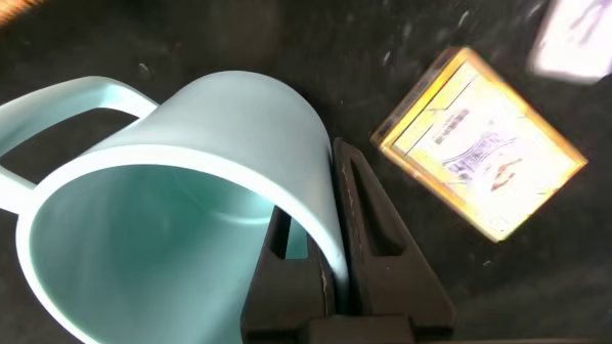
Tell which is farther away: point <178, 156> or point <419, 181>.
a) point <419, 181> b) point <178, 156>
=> a
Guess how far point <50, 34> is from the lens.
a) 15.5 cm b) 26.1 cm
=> a
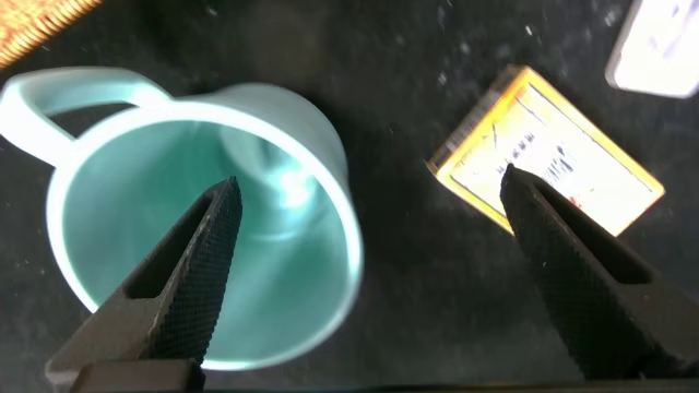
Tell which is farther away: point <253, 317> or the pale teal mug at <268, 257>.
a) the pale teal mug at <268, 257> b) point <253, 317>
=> a
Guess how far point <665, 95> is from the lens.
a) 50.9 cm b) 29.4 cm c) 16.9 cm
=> c
